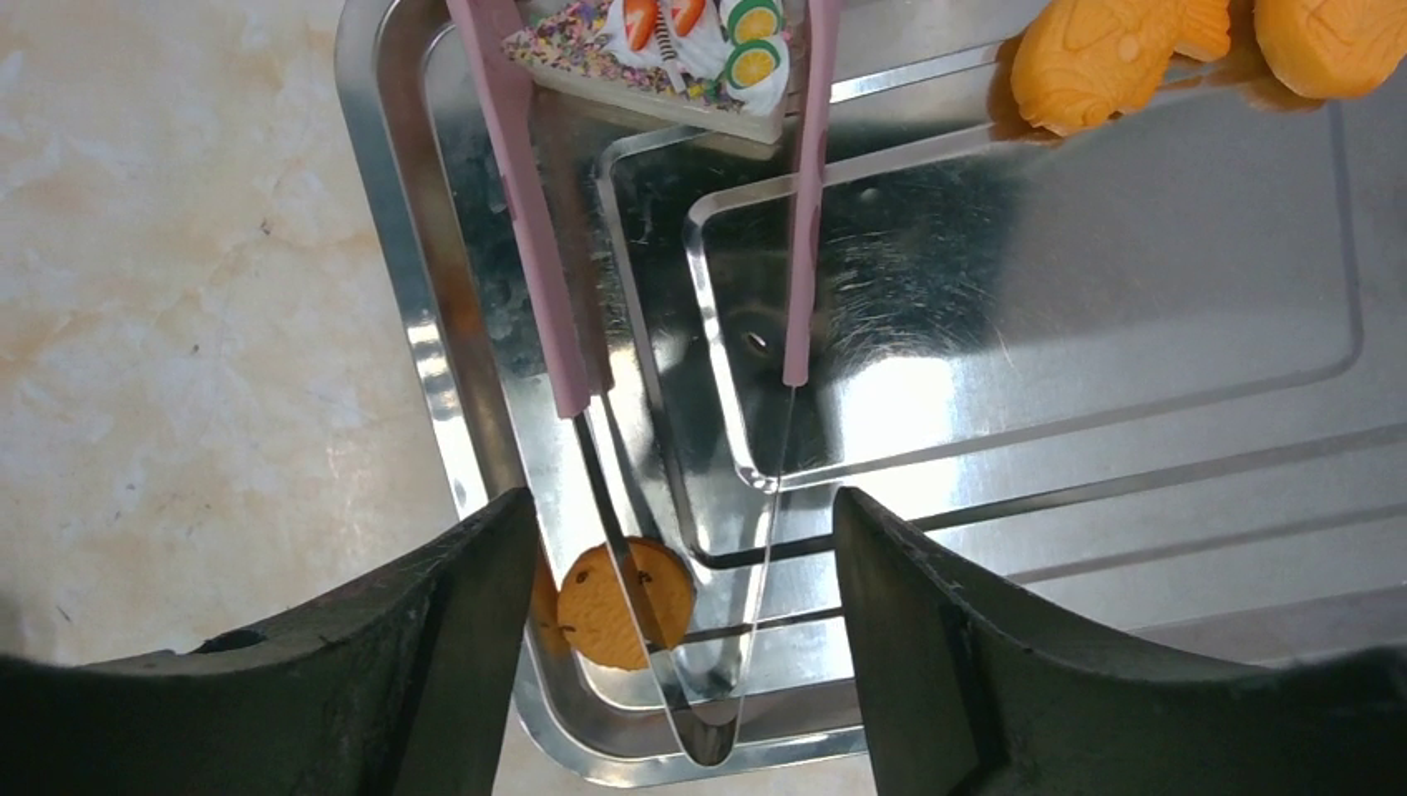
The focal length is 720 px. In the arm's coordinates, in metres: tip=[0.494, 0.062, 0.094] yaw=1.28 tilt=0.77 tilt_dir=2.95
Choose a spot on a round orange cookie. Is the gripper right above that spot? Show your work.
Round orange cookie: pixel (593, 612)
Spot straight below the gripper: (709, 446)
Gap right in the image ≈ -0.035 m
Gap up in the image ≈ -0.052 m
Image right, in the arm's axes = (cos(yaw), sin(yaw)) = (cos(1.28), sin(1.28)) = (0.287, 0.958)
Image up, in the arm's axes = (-sin(yaw), cos(yaw)) = (-0.958, 0.287)
Move = gap right × image right + gap up × image up = -0.035 × (0.287, 0.958) + (-0.052) × (-0.958, 0.287) = (0.040, -0.048) m
New position = tip + move = (0.494, 0.062) + (0.040, -0.048) = (0.534, 0.014) m
Length of the move = √(0.040² + (-0.048)²) = 0.062 m
Lined up (within 0.02 m)? 0.062 ≥ 0.02, so no
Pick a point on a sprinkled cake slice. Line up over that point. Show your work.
Sprinkled cake slice: pixel (613, 50)
Spot straight below the gripper: (709, 446)
Gap right in the image ≈ -0.022 m
Gap up in the image ≈ 0.102 m
Image right, in the arm's axes = (cos(yaw), sin(yaw)) = (cos(1.28), sin(1.28)) = (0.287, 0.958)
Image up, in the arm's axes = (-sin(yaw), cos(yaw)) = (-0.958, 0.287)
Move = gap right × image right + gap up × image up = -0.022 × (0.287, 0.958) + 0.102 × (-0.958, 0.287) = (-0.104, 0.008) m
New position = tip + move = (0.494, 0.062) + (-0.104, 0.008) = (0.390, 0.070) m
Length of the move = √((-0.104)² + 0.008²) = 0.104 m
Lined up to begin with (within 0.02 m)? 0.104 ≥ 0.02, so no
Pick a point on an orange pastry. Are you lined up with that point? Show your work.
Orange pastry: pixel (1331, 40)
Spot straight below the gripper: (709, 446)
Gap right in the image ≈ 0.153 m
Gap up in the image ≈ 0.107 m
Image right, in the arm's axes = (cos(yaw), sin(yaw)) = (cos(1.28), sin(1.28)) = (0.287, 0.958)
Image up, in the arm's axes = (-sin(yaw), cos(yaw)) = (-0.958, 0.287)
Move = gap right × image right + gap up × image up = 0.153 × (0.287, 0.958) + 0.107 × (-0.958, 0.287) = (-0.059, 0.177) m
New position = tip + move = (0.494, 0.062) + (-0.059, 0.177) = (0.435, 0.239) m
Length of the move = √((-0.059)² + 0.177²) = 0.187 m
Lined up (within 0.02 m)? 0.187 ≥ 0.02, so no
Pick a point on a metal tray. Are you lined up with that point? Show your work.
Metal tray: pixel (1105, 390)
Spot straight below the gripper: (709, 446)
Gap right in the image ≈ 0.114 m
Gap up in the image ≈ 0.020 m
Image right, in the arm's axes = (cos(yaw), sin(yaw)) = (cos(1.28), sin(1.28)) = (0.287, 0.958)
Image up, in the arm's axes = (-sin(yaw), cos(yaw)) = (-0.958, 0.287)
Move = gap right × image right + gap up × image up = 0.114 × (0.287, 0.958) + 0.020 × (-0.958, 0.287) = (0.014, 0.115) m
New position = tip + move = (0.494, 0.062) + (0.014, 0.115) = (0.508, 0.177) m
Length of the move = √(0.014² + 0.115²) = 0.116 m
Lined up (within 0.02 m)? 0.116 ≥ 0.02, so no
